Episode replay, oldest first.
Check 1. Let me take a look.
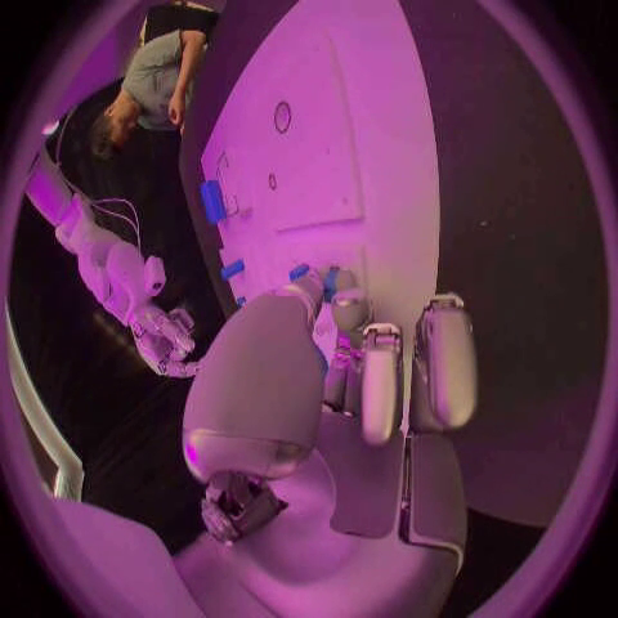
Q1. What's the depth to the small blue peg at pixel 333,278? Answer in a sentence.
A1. The picture puts the small blue peg at pixel 333,278 at a depth of 13.3 centimetres.

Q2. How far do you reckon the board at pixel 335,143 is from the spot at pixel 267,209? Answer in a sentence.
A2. The Euclidean distance from the board at pixel 335,143 to the spot at pixel 267,209 measures 10.2 centimetres.

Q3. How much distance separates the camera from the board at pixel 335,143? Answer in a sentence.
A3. Along the camera's viewing axis, the board at pixel 335,143 is 9.7 centimetres out.

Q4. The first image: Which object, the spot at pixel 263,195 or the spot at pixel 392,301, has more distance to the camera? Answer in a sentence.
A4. Between the spot at pixel 392,301 and the spot at pixel 263,195, the one that lies farther from the camera is the spot at pixel 263,195.

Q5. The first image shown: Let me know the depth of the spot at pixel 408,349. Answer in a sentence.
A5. The spot at pixel 408,349 has a depth from the camera of 12.8 centimetres.

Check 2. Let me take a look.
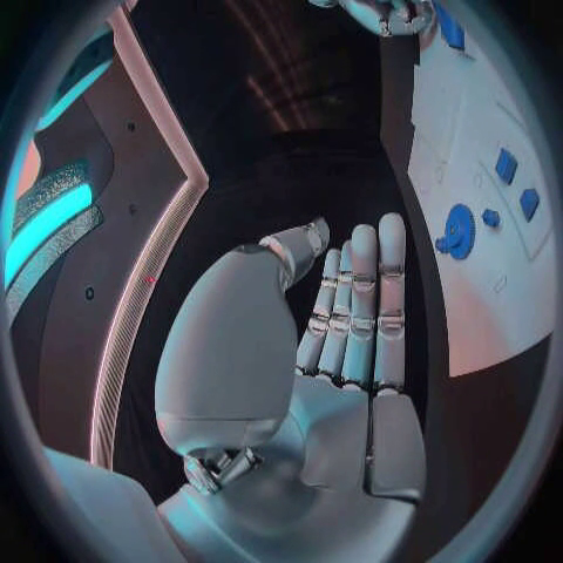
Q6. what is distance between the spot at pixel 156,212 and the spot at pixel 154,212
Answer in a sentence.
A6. The direct distance between the spot at pixel 156,212 and the spot at pixel 154,212 works out to 2.6 centimetres.

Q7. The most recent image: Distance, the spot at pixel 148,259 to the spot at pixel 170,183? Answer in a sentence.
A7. A string stretched from the spot at pixel 148,259 to the spot at pixel 170,183 would measure 73.9 centimetres.

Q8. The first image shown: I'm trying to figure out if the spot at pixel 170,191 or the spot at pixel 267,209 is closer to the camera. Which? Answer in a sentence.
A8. From the camera's viewpoint, the closer of the spot at pixel 170,191 and the spot at pixel 267,209 is the spot at pixel 267,209.

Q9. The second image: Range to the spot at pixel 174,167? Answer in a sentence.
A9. The spot at pixel 174,167 lies at roughly 137.1 centimetres from the camera.

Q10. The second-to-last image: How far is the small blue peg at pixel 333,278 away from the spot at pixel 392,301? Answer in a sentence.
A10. Measured point to point, the small blue peg at pixel 333,278 and the spot at pixel 392,301 are 4.7 centimetres apart.

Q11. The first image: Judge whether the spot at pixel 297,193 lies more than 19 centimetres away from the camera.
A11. No

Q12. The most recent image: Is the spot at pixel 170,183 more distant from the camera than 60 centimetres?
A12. Yes

